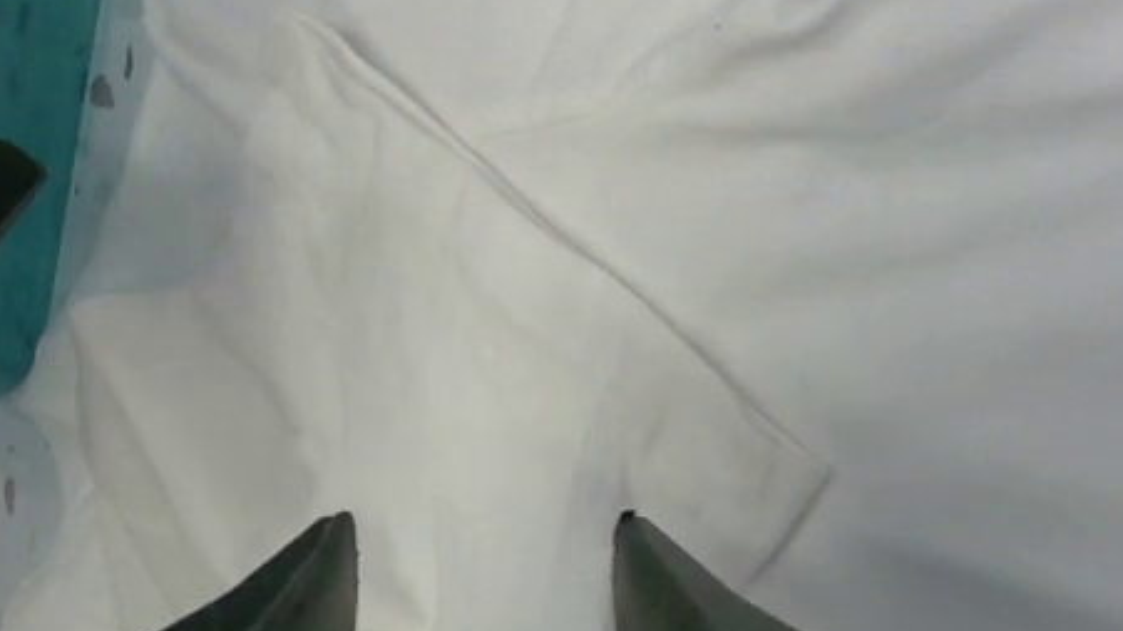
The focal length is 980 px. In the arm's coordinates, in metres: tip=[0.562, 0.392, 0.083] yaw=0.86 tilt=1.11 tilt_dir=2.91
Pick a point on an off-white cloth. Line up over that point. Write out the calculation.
Off-white cloth: pixel (567, 187)
Where the gripper would land: (687, 521)
Gap right in the image ≈ -0.026 m
Gap up in the image ≈ 0.070 m
Image right, in the arm's axes = (cos(yaw), sin(yaw)) = (cos(0.86), sin(0.86)) = (0.652, 0.758)
Image up, in the arm's axes = (-sin(yaw), cos(yaw)) = (-0.758, 0.652)
Move = gap right × image right + gap up × image up = -0.026 × (0.652, 0.758) + 0.070 × (-0.758, 0.652) = (-0.070, 0.026) m
Goal = tip + move = (0.562, 0.392) + (-0.070, 0.026) = (0.492, 0.418) m
Distance to move = √((-0.070)² + 0.026²) = 0.075 m
Lined up before moving (within 0.02 m)? 0.075 ≥ 0.02, so no
